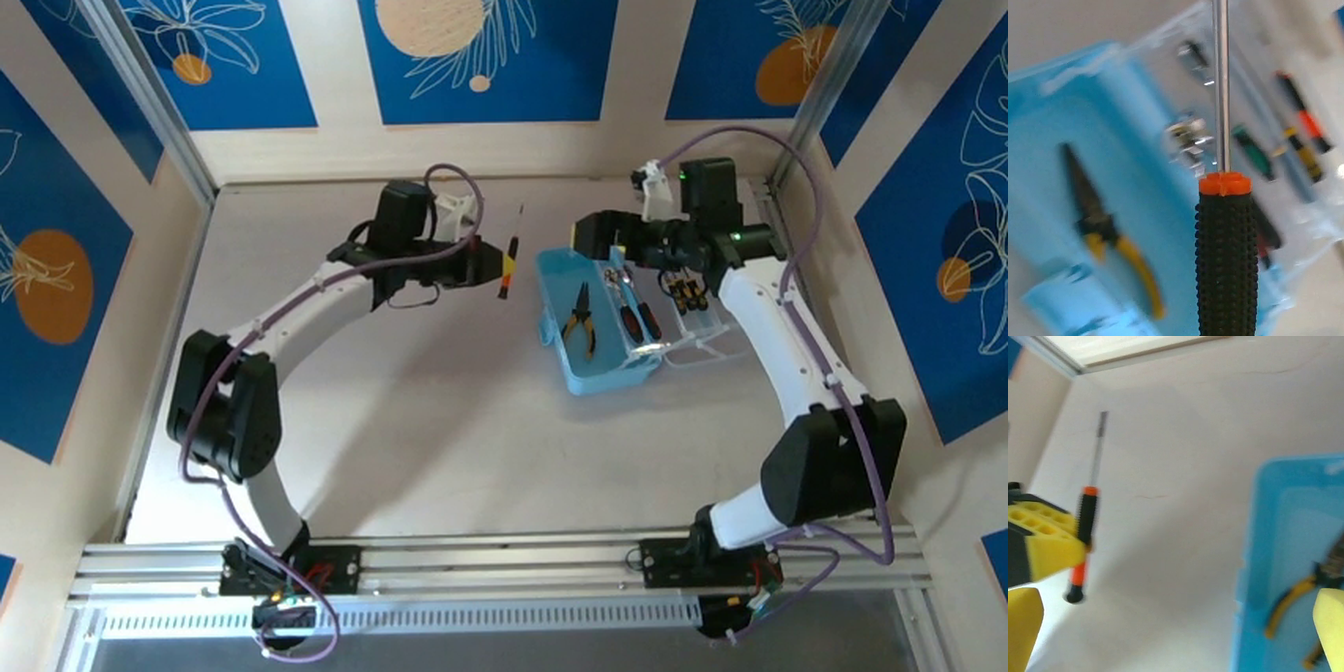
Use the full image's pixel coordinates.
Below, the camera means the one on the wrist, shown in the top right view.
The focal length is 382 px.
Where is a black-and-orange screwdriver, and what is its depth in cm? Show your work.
Position in the image: (1225, 276)
Edges: (1200, 192), (1250, 192)
Apparent span = 1250 - 1200 = 50 px
Actual span ≈ 1.1 cm
Depth = focal length × actual span / apparent span = 382 × 1.1 / 50 = 8.4 cm
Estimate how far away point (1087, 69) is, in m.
0.254
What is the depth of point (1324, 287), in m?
0.574
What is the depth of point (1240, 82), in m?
0.336
